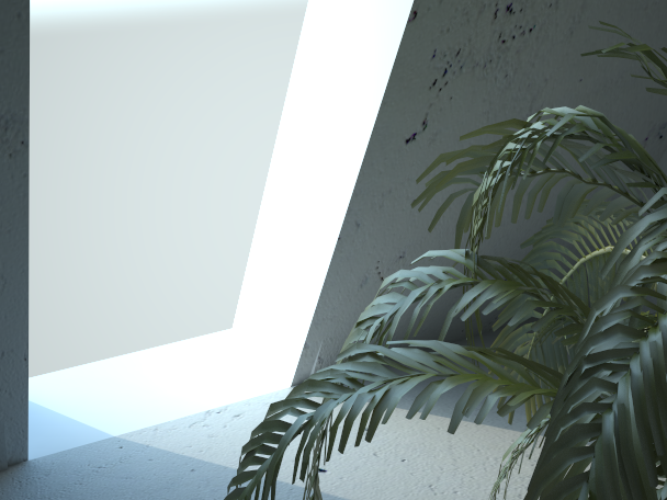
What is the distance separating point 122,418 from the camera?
2.37 meters

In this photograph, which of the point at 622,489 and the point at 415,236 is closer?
the point at 622,489

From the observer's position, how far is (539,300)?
103 centimetres

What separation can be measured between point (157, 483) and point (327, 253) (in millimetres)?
607

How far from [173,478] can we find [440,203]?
2.73ft

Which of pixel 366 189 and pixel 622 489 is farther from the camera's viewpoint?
pixel 366 189

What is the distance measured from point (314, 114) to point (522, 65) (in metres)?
0.45

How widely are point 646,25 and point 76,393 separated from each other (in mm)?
1614

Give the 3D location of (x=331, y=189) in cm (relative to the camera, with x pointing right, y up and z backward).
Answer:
(0, 13, -209)

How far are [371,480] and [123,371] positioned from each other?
0.88m

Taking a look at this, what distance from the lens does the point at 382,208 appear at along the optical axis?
2102 millimetres

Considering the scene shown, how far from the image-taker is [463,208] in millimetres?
1272

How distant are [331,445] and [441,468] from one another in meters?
1.14

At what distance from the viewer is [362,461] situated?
2061mm

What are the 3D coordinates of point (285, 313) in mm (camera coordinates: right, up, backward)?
(-120, -157, -2439)

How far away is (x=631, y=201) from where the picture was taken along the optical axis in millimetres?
1115

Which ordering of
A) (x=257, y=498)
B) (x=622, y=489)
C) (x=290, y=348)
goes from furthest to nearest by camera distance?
(x=290, y=348)
(x=257, y=498)
(x=622, y=489)

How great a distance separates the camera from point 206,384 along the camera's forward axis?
251 centimetres

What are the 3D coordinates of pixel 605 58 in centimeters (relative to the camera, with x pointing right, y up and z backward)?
(58, 41, -207)

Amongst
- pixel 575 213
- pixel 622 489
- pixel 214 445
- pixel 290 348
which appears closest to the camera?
pixel 622 489

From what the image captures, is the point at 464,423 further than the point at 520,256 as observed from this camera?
No

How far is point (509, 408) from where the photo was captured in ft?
3.03

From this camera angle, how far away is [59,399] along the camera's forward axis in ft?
8.02
